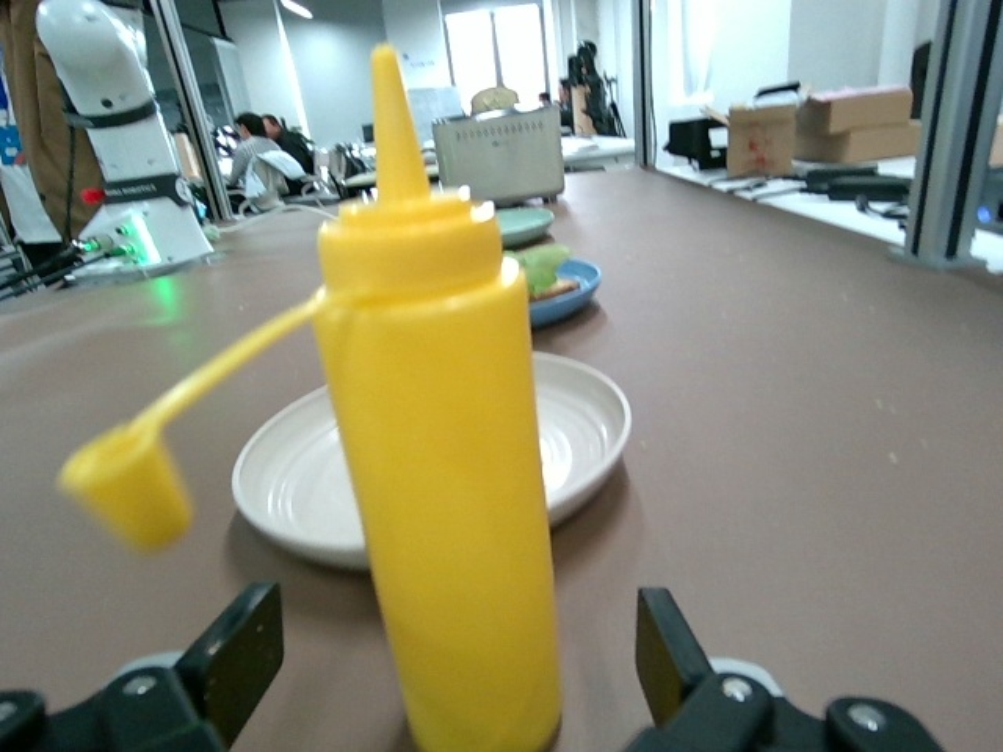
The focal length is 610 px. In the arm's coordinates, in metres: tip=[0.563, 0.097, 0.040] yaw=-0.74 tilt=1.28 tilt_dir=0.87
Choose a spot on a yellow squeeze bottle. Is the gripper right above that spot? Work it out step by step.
Yellow squeeze bottle: at (439, 470)
Going straight down, the gripper lands at: (465, 599)
Gap right in the image ≈ 0.004 m
Gap up in the image ≈ -0.016 m, ignoring height (the point only appears above the landing spot because of the viewpoint)
Image right, in the arm's axes = (cos(yaw), sin(yaw)) = (cos(-0.74), sin(-0.74)) = (0.738, -0.674)
Image up, in the arm's axes = (-sin(yaw), cos(yaw)) = (0.674, 0.738)
Move = gap right × image right + gap up × image up = 0.004 × (0.738, -0.674) + (-0.016) × (0.674, 0.738) = (-0.008, -0.015) m
New position = tip + move = (0.563, 0.097) + (-0.008, -0.015) = (0.555, 0.082) m
Length of the move = √((-0.008)² + (-0.015)²) = 0.017 m
Lined up (within 0.02 m)? 0.017 < 0.02, so yes
